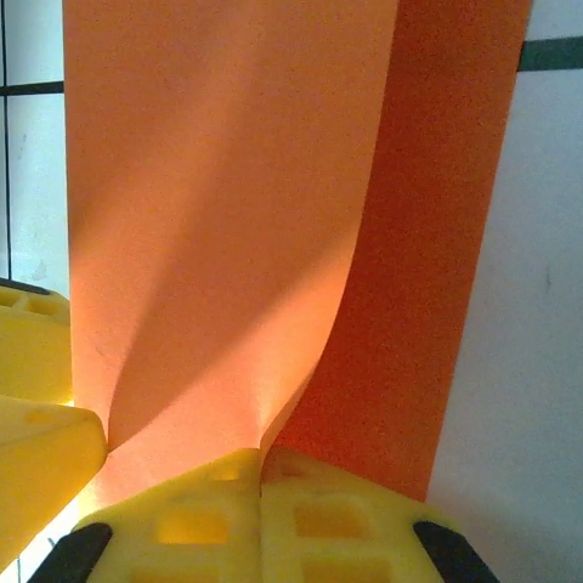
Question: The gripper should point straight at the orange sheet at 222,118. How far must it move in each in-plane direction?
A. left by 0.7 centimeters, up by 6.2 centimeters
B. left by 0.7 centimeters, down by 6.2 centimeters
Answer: A

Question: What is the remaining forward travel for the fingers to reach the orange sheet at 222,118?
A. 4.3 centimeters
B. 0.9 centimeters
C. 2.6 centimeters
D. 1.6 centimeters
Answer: C

